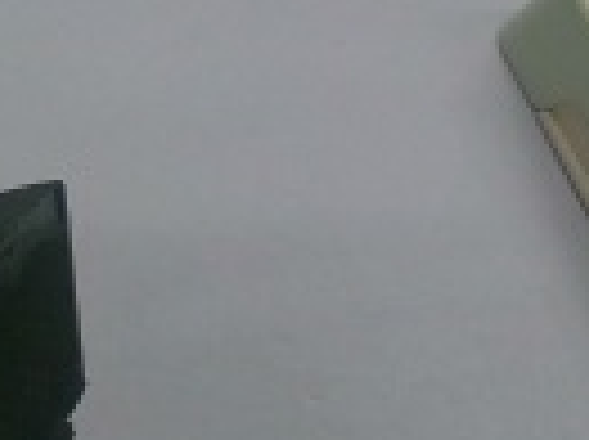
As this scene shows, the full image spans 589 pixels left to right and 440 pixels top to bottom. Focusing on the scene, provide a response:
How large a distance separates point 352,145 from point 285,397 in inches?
2.35

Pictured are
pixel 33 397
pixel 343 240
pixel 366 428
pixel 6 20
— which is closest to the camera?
pixel 33 397

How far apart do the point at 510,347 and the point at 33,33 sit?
116mm

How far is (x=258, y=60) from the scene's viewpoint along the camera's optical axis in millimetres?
208

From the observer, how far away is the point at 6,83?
19.5 cm

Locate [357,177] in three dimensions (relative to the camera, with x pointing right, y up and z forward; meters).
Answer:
(0.013, 0.008, 0.189)

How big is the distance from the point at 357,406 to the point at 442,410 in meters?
0.01

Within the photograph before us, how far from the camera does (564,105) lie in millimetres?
194

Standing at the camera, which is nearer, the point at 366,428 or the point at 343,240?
the point at 366,428

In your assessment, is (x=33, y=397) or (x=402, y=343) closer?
(x=33, y=397)

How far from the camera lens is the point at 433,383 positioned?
15.9cm

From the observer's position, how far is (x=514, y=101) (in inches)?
8.22

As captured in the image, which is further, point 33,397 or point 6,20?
point 6,20

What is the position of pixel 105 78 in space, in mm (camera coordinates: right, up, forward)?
(-37, 28, 199)

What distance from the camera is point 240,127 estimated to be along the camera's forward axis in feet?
0.64

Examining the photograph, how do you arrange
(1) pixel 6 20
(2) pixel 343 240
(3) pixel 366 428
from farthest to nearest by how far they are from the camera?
(1) pixel 6 20, (2) pixel 343 240, (3) pixel 366 428

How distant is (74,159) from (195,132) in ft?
0.08

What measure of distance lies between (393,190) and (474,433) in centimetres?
5.3

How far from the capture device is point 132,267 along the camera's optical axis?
0.553 feet

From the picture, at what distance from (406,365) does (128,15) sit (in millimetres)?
102

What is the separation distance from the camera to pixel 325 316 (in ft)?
0.54

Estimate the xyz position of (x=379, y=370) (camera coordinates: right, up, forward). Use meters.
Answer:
(0.014, -0.025, 0.160)

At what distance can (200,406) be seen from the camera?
152 mm
